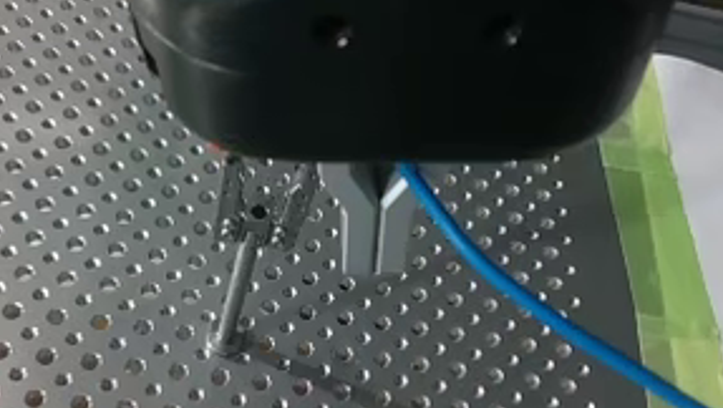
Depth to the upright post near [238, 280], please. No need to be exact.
31 cm.

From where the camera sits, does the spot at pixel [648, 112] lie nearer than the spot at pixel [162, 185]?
No.

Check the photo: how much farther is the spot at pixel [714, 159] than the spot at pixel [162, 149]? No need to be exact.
10 cm.

